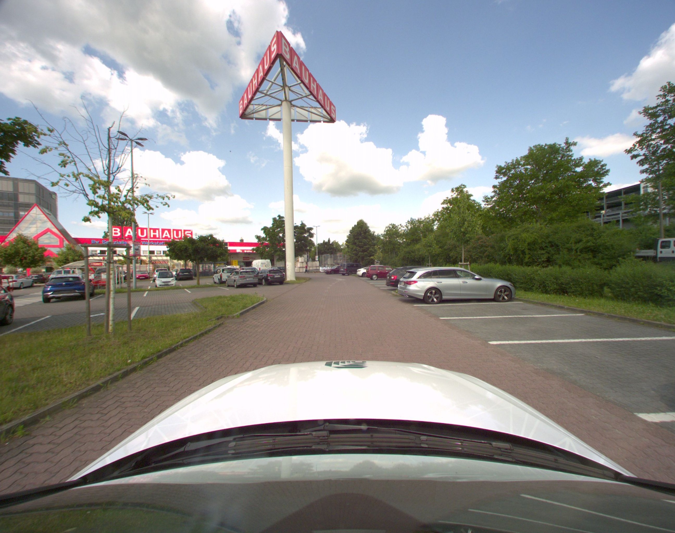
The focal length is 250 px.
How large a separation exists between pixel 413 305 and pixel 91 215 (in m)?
9.56

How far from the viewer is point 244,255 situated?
78.8 metres

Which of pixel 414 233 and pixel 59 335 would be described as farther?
pixel 414 233

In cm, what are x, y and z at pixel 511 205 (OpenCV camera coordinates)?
(1737, -596, 2589)

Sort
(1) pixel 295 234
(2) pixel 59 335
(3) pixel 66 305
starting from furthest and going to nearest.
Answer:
(1) pixel 295 234
(3) pixel 66 305
(2) pixel 59 335

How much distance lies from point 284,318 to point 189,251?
18.0 metres

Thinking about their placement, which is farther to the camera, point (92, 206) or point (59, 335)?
point (59, 335)

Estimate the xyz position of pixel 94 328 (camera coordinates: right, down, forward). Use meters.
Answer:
(-6.17, 1.55, 6.29)

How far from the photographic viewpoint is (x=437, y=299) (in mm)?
9895

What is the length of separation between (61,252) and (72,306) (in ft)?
146

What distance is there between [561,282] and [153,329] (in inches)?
556

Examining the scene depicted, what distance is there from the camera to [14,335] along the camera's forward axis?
20.1 feet

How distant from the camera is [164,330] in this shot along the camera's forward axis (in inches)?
225

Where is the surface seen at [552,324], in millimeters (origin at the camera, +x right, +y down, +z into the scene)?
(5264, 1480, 6315)

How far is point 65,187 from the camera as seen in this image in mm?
4703

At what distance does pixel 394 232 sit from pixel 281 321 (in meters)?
63.2

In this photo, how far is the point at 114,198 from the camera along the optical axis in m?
4.98

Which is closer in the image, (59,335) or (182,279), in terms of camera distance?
(59,335)

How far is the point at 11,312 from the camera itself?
8182 mm

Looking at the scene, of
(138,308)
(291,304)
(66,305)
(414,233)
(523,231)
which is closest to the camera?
(291,304)

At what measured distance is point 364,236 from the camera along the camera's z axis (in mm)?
47265

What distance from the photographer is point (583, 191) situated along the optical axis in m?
25.5

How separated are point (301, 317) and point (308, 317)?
0.94 feet
